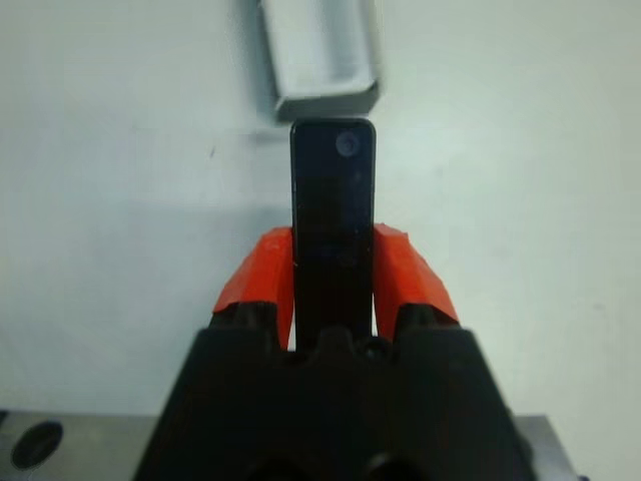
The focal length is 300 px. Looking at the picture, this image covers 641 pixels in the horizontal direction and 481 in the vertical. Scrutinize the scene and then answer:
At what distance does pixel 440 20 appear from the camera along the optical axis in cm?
16.3

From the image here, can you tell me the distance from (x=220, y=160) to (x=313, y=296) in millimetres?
84

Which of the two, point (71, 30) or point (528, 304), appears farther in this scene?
point (528, 304)

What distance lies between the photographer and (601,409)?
18.7 cm

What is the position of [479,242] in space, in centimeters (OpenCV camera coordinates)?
(8.6, -1.0, 17.1)

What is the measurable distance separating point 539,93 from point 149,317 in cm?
24.7

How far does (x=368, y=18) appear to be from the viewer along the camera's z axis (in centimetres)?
13.3

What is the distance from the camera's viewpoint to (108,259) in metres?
0.140

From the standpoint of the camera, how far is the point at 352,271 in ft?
0.372

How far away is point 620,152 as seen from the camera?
0.185 meters

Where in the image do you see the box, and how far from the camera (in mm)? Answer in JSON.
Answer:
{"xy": [322, 55], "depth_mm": 133}

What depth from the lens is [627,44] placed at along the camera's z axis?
18.4 centimetres

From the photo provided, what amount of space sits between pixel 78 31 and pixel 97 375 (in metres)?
0.161

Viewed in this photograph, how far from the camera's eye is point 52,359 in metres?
0.139

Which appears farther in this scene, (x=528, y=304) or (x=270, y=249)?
(x=528, y=304)

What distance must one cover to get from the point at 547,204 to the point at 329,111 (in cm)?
14.0

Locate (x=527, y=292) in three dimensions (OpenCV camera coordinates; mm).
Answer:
(117, 19, 177)

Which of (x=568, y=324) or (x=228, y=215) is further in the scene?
(x=568, y=324)
